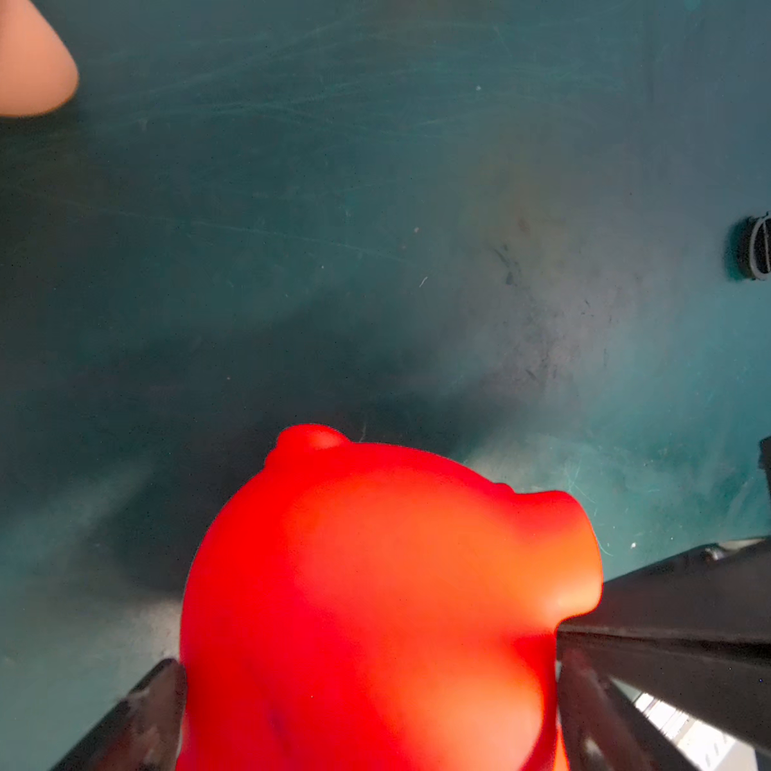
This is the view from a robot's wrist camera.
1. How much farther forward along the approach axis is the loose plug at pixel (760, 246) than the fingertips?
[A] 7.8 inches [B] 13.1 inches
[A]
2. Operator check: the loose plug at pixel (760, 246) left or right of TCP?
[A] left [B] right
[B]
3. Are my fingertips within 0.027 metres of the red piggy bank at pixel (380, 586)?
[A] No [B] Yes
[B]
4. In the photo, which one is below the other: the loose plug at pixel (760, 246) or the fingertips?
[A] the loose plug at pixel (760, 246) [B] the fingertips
[B]
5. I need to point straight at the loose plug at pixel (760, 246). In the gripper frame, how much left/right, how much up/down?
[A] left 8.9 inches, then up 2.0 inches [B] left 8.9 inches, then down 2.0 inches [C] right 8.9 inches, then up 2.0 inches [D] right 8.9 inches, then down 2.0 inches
[C]
